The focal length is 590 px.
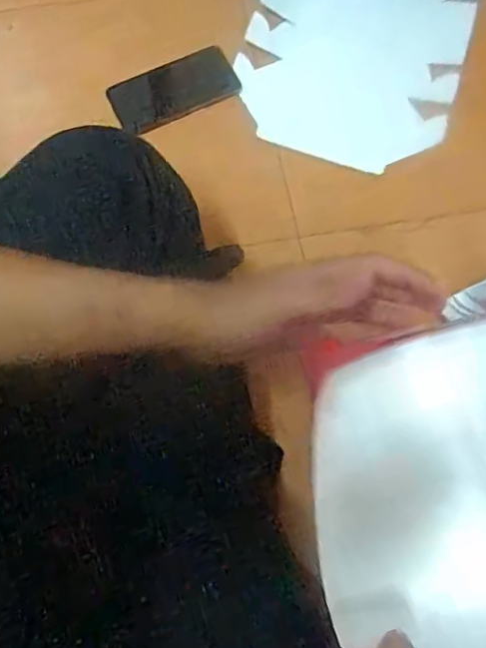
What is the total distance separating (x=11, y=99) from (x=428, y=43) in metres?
0.57

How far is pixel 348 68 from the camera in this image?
2.498ft

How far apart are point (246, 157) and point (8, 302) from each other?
0.45 meters

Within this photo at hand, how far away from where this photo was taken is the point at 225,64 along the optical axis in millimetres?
755

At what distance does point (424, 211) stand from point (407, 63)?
218 millimetres

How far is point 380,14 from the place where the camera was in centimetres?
77.5

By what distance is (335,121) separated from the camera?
0.75 metres

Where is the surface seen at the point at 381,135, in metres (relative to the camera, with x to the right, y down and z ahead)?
(0.179, -0.255, 0.755)

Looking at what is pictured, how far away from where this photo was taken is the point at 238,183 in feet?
2.35

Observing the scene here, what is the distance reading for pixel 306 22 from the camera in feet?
2.53

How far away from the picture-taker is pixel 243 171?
0.72 m

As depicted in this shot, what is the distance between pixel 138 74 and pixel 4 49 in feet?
0.61

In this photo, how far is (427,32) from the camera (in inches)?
30.55

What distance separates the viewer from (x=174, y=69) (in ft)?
2.44

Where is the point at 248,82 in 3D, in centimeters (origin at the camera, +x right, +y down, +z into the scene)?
(0.7, -33.6, 75.9)

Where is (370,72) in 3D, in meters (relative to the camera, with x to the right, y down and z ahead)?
(0.170, -0.347, 0.764)

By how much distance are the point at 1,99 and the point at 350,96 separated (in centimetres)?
46.1
